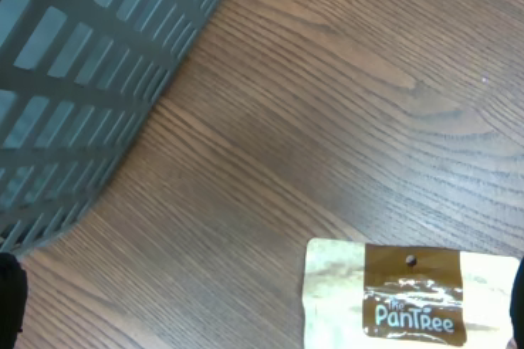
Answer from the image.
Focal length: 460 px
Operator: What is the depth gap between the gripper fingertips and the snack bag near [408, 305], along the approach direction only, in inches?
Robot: 6.9 in
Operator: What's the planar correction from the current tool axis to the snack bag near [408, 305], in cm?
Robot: 10.8 cm right; 20.3 cm down
